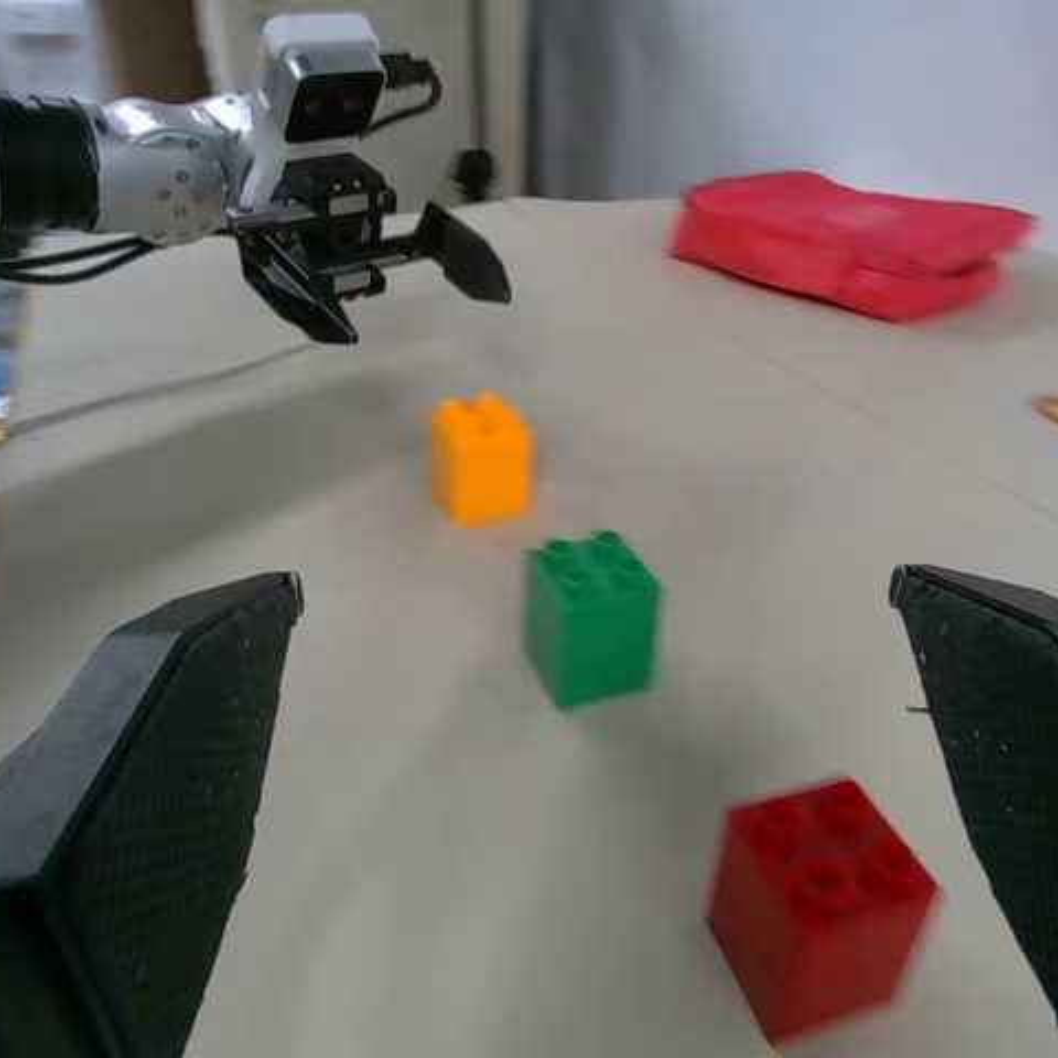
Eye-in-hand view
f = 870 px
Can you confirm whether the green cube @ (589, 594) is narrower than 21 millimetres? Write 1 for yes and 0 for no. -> 0
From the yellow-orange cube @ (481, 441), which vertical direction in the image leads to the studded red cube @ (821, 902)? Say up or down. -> down
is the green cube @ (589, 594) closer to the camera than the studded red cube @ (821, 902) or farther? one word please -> farther
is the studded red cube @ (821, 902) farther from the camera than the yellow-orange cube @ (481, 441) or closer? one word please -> closer
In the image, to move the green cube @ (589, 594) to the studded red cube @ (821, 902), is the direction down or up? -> down
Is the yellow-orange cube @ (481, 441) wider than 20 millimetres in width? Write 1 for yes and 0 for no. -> 1
